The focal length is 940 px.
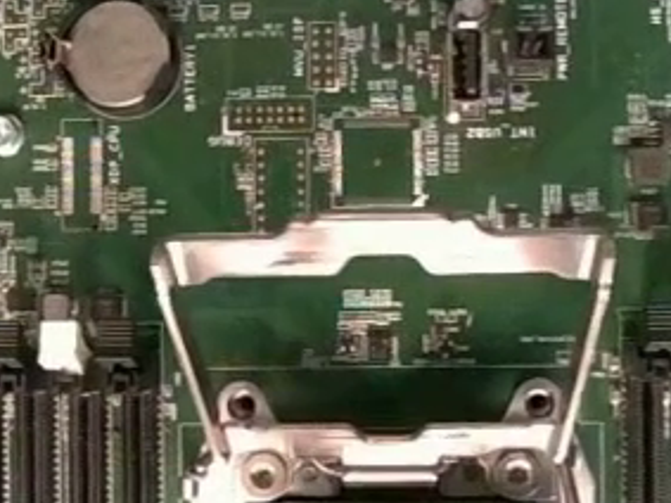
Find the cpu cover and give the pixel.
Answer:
[373,245]

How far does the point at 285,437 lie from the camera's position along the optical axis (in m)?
0.166

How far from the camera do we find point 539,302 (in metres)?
0.175

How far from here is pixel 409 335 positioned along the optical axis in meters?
0.177

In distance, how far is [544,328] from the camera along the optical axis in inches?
6.88

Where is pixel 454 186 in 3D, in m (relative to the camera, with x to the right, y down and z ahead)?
(0.023, -0.012, 0.178)

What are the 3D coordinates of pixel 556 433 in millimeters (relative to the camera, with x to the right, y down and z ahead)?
(39, 32, 165)

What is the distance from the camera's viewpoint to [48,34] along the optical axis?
0.596 feet

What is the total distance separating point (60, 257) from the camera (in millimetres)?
183

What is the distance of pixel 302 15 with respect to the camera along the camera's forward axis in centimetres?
18.2

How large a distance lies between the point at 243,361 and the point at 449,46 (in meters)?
0.071

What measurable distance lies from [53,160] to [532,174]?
3.62 inches

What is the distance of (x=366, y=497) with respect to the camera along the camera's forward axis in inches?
6.67

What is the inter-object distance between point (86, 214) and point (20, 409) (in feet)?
0.127

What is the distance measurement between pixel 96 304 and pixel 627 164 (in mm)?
104
